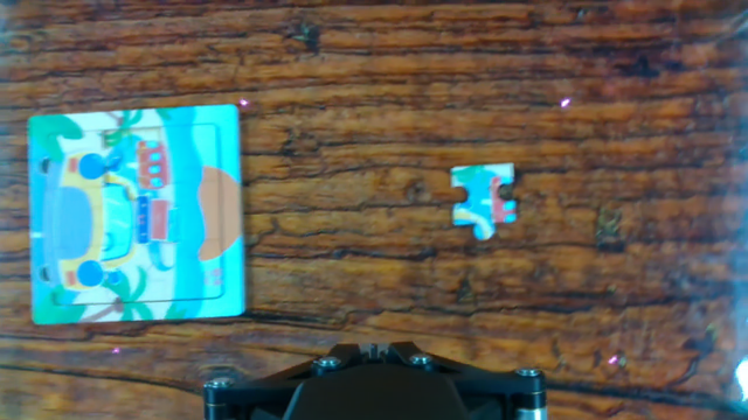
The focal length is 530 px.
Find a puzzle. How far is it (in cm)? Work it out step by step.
Location: (486, 209)
Edge pixels: (481, 165), (486, 238)
Apparent size = √((486 - 481)² + (238 - 165)²) = 73 px
Physical size ≈ 5.1 cm
Distance from the camera = focal length · physical size / apparent size = 530 · 5.1 / 73 = 37.0 cm
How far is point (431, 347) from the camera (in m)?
0.37
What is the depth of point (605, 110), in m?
0.37
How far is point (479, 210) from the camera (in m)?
0.37
